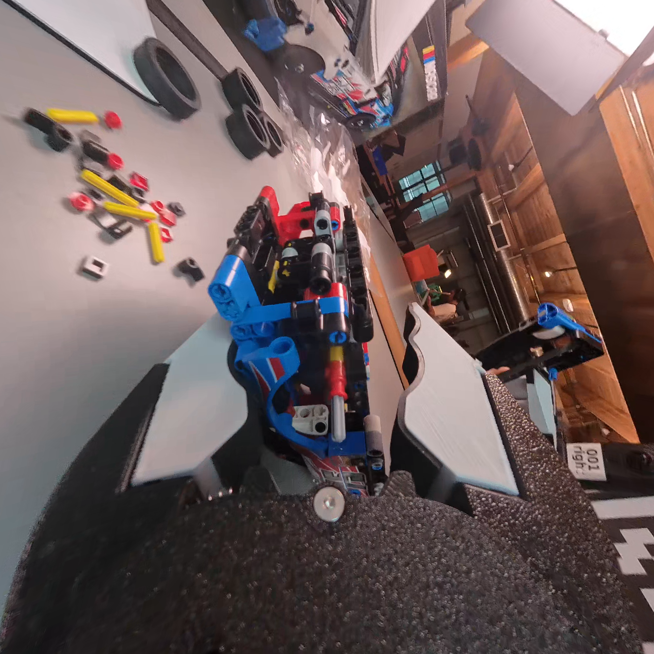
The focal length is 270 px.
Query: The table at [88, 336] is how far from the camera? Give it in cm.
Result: Maybe 10.9 centimetres.
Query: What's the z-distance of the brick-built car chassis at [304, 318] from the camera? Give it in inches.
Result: The depth is 3.4 inches.
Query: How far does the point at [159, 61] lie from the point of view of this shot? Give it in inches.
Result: Roughly 7.5 inches.
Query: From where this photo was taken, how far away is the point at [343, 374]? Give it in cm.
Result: The point at [343, 374] sits about 9.8 centimetres away.
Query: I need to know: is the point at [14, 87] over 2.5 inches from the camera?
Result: Yes
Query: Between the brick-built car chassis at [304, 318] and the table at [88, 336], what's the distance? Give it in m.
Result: About 0.091 metres, straight-line.
